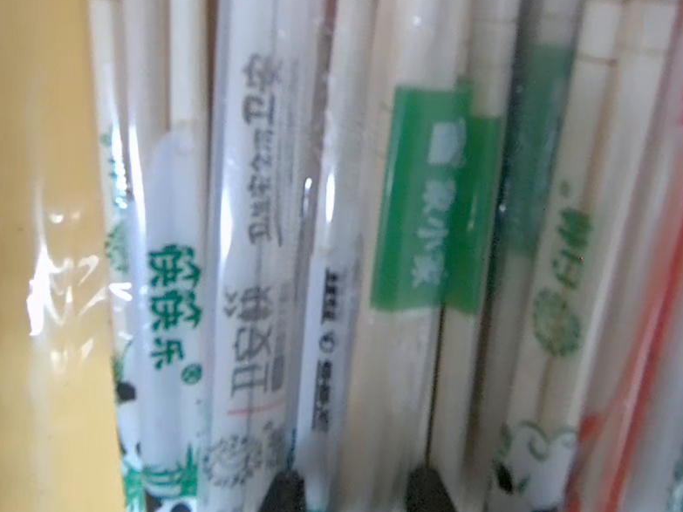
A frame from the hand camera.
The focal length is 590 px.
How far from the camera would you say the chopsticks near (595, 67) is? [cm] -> Approximately 6.4 cm.
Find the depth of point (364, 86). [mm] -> Roughly 73 mm from the viewpoint.
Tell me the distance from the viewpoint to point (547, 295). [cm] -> Roughly 7.5 cm from the viewpoint.
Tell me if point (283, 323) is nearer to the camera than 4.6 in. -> Yes
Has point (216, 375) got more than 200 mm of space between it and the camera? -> No
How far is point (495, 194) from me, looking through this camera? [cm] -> Its depth is about 7.7 cm.
